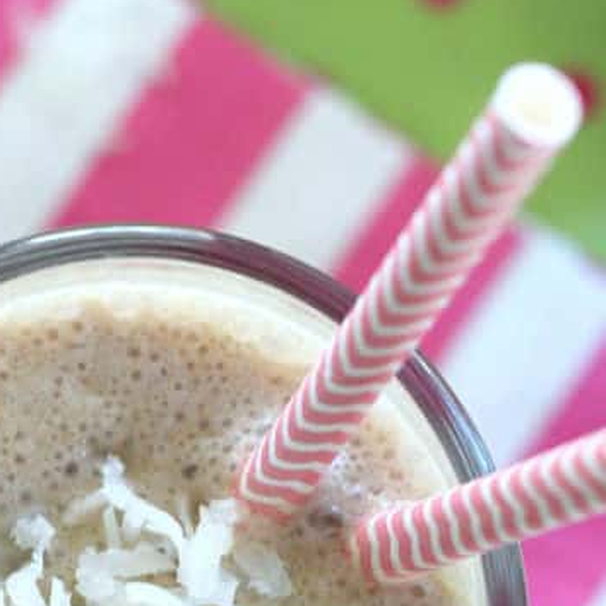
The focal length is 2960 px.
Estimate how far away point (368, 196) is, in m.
0.374
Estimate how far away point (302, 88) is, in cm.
37.6
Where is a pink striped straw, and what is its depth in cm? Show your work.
Pixel: (415, 283)
Endpoints: (257, 507), (562, 72)
Size in pixels = sqrt((562 - 257)**2 + (507 - 72)**2) = 531 px
Physical size ~ 4.4 cm
Depth = focal length * physical size / size in pixels = 2960 * 4.4 / 531 = 24.5 cm
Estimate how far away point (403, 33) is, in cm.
38.3
